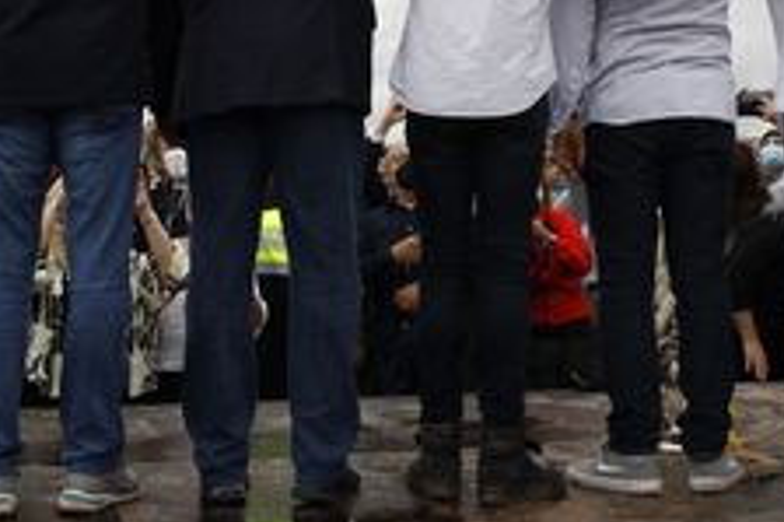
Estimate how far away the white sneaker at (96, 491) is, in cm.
362.9
